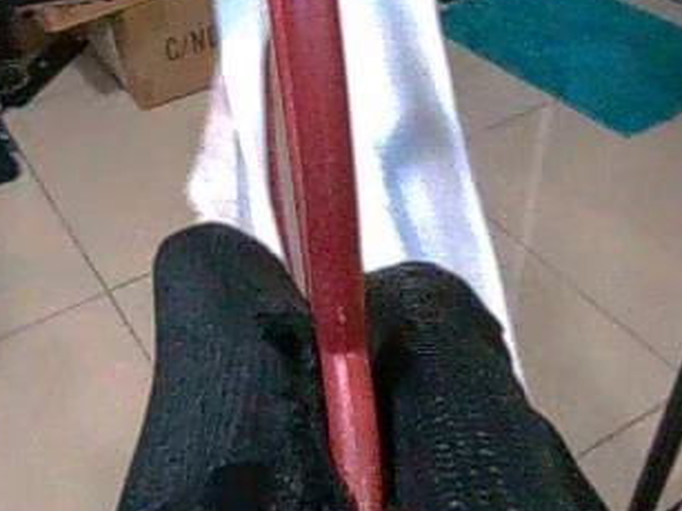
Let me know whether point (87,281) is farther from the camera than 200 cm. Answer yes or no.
no
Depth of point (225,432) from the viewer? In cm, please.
roughly 7 cm
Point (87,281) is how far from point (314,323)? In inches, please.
roughly 47 in
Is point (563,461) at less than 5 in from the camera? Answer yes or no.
yes
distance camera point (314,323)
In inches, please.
roughly 3 in
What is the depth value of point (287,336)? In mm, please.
roughly 74 mm
